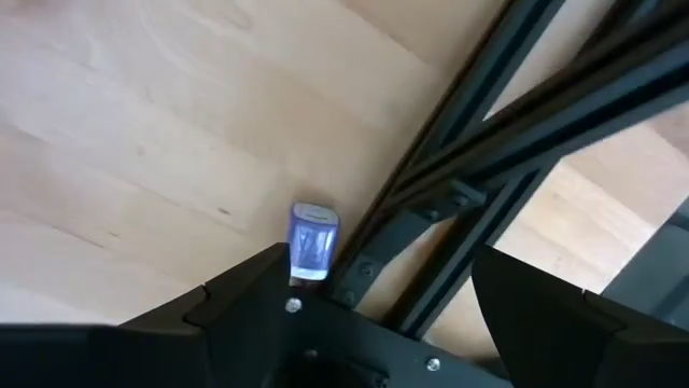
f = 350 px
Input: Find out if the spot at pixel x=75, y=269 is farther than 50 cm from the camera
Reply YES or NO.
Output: NO
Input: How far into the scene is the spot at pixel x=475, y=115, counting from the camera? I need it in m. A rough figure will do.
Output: 0.19 m
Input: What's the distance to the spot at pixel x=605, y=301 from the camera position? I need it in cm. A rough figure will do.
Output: 7 cm
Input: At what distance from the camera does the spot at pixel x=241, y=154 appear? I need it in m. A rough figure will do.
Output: 0.20 m
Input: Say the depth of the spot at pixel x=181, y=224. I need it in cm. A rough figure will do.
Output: 21 cm
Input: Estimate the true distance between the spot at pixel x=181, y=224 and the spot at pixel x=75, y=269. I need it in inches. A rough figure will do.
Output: 3 in
